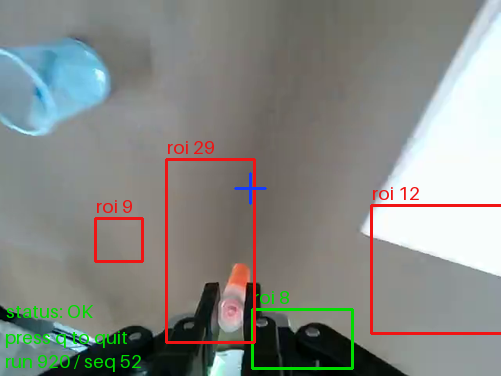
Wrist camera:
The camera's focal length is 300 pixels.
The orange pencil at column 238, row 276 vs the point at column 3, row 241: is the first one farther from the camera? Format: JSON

{"estimate": false}

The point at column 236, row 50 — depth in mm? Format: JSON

{"estimate_mm": 324}

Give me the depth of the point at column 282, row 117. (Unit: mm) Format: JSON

{"estimate_mm": 352}

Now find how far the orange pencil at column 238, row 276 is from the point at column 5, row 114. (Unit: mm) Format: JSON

{"estimate_mm": 343}

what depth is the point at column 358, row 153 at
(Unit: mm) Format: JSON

{"estimate_mm": 351}

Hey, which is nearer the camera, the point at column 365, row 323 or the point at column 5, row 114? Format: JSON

{"estimate": "point at column 5, row 114"}

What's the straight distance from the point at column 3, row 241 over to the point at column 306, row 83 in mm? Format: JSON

{"estimate_mm": 737}

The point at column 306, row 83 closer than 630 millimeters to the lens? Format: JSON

{"estimate": true}

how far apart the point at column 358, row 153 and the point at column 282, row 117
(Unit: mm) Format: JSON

{"estimate_mm": 98}

